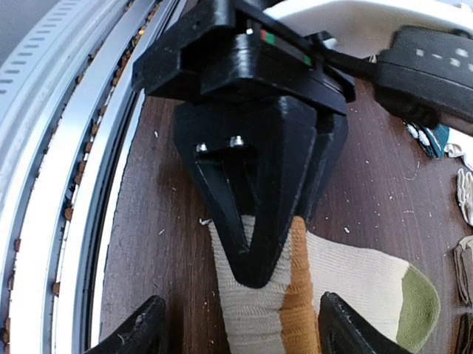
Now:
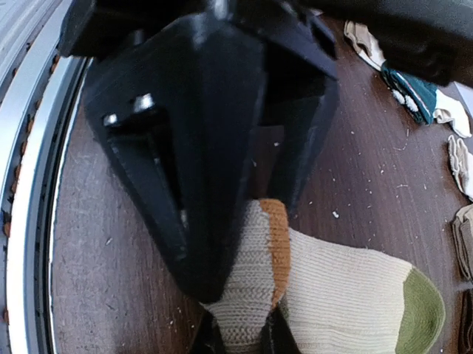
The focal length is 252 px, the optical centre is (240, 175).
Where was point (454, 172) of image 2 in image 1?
[460, 204]
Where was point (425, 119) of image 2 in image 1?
[435, 152]
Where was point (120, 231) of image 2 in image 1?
[171, 225]
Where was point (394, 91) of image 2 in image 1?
[409, 126]
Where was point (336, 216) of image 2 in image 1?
[347, 231]
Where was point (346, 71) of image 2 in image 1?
[367, 106]
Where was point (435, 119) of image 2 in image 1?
[447, 153]
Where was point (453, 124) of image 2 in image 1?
[464, 158]
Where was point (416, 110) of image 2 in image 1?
[428, 144]
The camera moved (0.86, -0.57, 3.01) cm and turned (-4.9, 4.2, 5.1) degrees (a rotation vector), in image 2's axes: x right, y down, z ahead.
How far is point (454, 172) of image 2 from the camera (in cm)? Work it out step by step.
Match in image 1: (460, 204)
Lens distortion: too large to triangulate
Depth by eye: about 22.9 cm
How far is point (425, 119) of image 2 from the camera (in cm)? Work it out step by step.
Match in image 1: (435, 152)
Lens distortion: too large to triangulate
Depth by eye: about 22.8 cm
